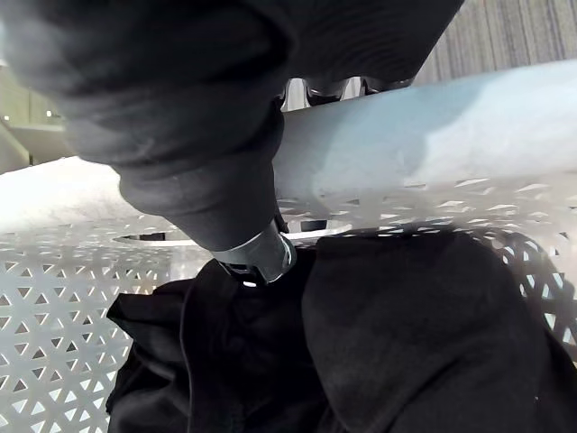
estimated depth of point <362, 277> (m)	0.12
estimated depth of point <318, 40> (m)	0.06
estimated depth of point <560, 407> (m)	0.09
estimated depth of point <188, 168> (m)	0.06
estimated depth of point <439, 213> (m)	0.10
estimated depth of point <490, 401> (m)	0.09
